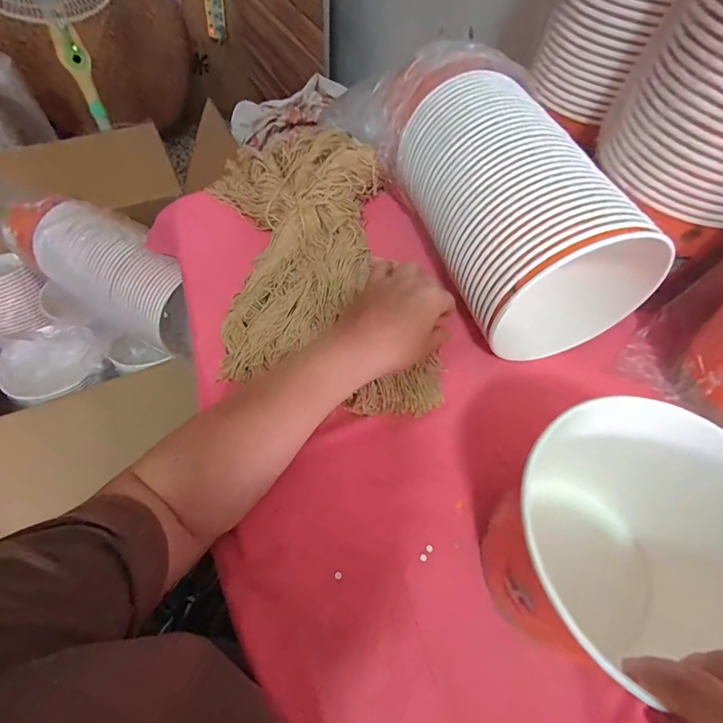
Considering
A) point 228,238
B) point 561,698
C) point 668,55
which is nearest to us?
point 561,698

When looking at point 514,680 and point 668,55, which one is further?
point 668,55

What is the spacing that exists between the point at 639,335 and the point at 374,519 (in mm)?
364

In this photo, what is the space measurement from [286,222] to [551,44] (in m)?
0.35

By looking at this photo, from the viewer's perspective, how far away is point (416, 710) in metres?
0.29

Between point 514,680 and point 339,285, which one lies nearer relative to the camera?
point 514,680

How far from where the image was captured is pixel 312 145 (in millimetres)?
543

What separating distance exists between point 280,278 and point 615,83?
1.272 ft

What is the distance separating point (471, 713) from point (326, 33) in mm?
1522

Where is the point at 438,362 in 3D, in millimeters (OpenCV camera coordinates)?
(79, 1, 421)

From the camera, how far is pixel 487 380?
418mm

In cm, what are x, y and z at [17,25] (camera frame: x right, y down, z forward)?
(-135.5, -132.4, 162.1)

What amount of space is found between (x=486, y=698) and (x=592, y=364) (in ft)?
1.07

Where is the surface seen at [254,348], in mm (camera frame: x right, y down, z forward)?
(-104, -12, 399)

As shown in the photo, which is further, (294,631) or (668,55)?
(668,55)

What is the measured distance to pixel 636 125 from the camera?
0.38 meters

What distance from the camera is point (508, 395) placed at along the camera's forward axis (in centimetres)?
40.8

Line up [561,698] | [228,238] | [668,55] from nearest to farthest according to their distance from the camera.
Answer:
[561,698] → [668,55] → [228,238]

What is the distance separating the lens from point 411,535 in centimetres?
34.1

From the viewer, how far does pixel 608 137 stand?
0.41 m

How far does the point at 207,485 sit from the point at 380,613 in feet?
0.54

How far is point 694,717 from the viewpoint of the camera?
157 millimetres

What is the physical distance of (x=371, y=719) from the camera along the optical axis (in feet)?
0.93
